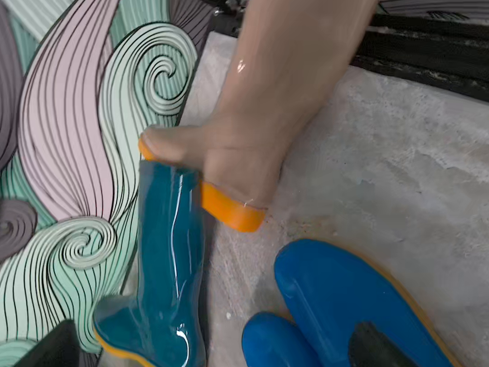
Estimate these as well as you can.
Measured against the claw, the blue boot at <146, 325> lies left.
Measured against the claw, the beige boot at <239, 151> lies right.
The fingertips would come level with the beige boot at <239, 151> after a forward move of 0.264m.
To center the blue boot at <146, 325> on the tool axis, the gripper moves 0.089m left and 0.278m down.
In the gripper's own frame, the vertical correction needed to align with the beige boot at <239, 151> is 0.059m down.
